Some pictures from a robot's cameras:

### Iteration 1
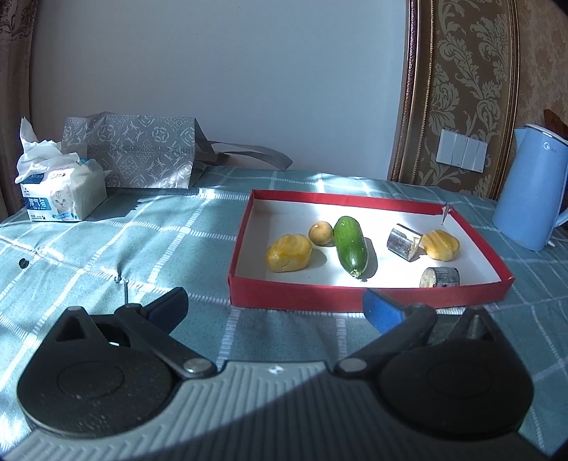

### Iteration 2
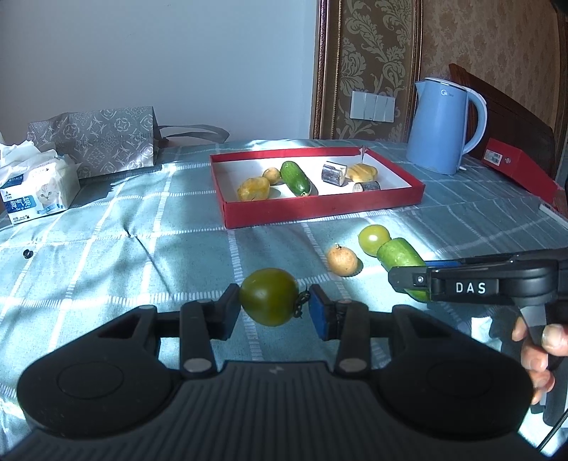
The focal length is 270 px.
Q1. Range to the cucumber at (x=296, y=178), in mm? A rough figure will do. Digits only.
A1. 370

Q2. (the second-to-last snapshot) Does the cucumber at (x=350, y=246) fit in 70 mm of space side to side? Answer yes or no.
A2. Yes

